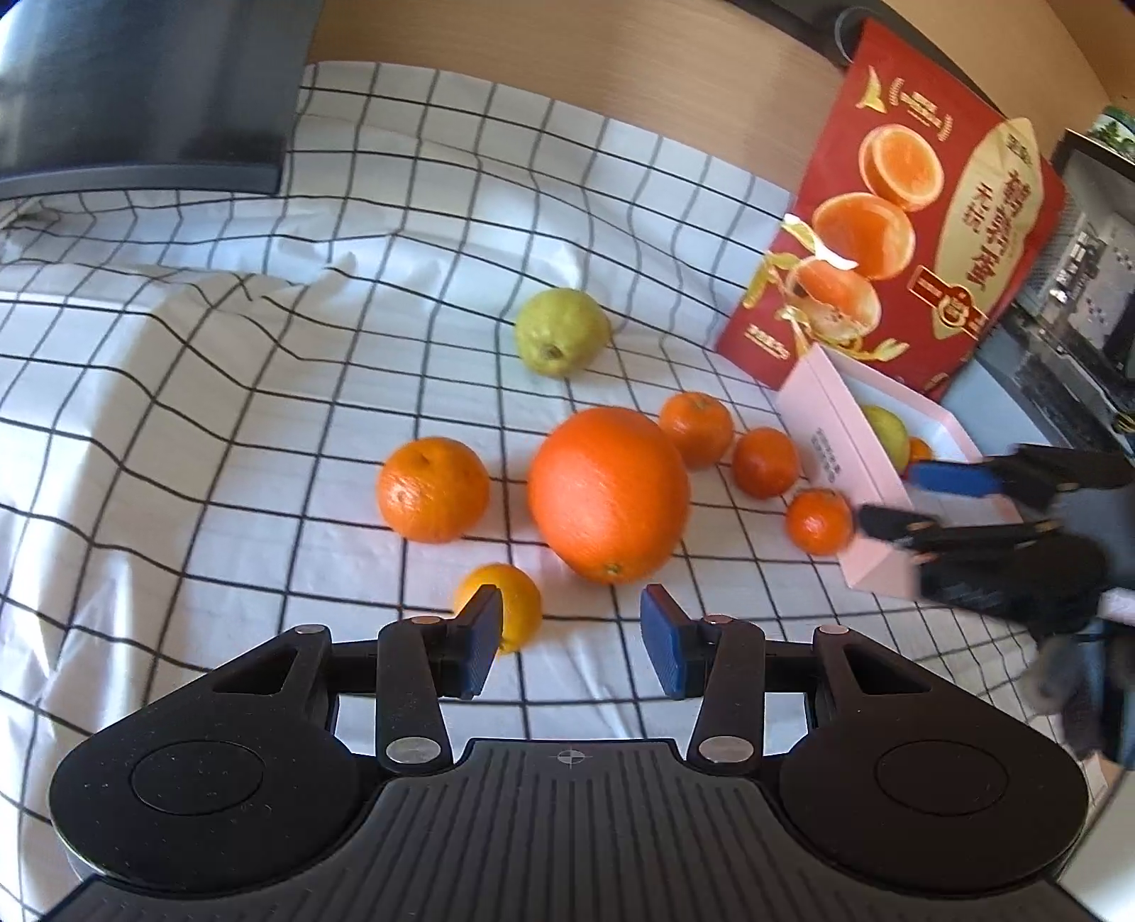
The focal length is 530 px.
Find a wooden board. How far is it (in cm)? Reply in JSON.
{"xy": [567, 42], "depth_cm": 31.4}
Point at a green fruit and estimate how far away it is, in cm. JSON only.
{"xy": [560, 329], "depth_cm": 30.9}
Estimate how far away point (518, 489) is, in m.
0.269
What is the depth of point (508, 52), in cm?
31.4
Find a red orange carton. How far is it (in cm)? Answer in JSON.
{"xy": [901, 212], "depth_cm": 33.0}
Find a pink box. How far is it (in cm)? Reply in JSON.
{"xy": [823, 425], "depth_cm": 36.1}
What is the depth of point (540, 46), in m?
0.314
